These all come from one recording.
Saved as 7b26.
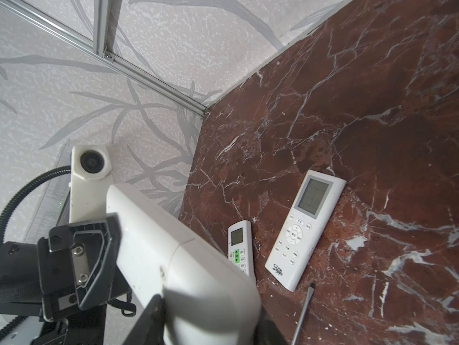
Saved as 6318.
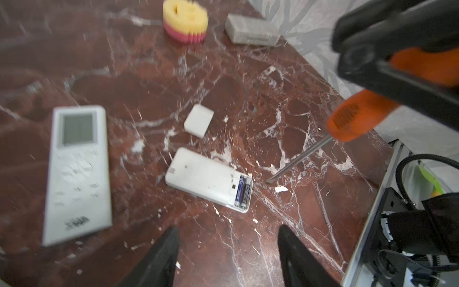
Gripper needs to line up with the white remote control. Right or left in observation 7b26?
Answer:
right
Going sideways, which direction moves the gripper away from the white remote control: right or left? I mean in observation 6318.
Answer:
right
